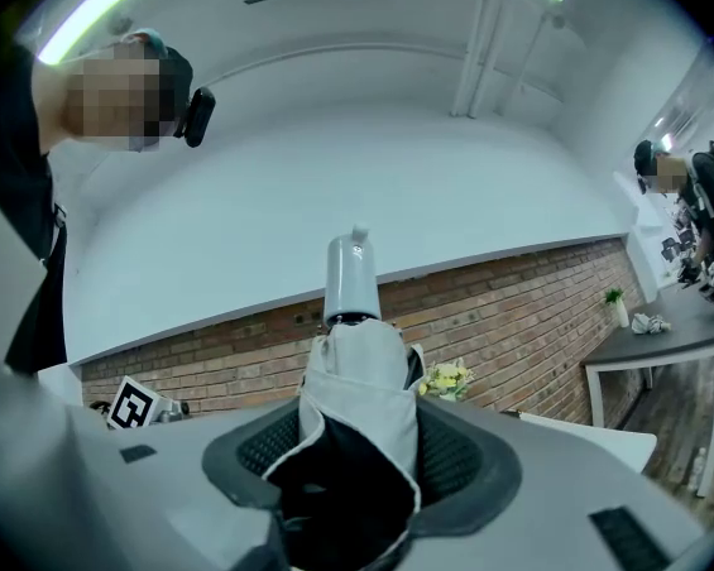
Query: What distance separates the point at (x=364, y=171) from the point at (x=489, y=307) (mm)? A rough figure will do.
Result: ~902 mm
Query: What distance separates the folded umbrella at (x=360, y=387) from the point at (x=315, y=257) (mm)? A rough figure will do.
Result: ~679 mm
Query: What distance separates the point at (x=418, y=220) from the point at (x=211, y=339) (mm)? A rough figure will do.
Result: ~1075 mm
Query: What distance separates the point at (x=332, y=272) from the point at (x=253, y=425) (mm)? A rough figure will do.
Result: ~97 mm
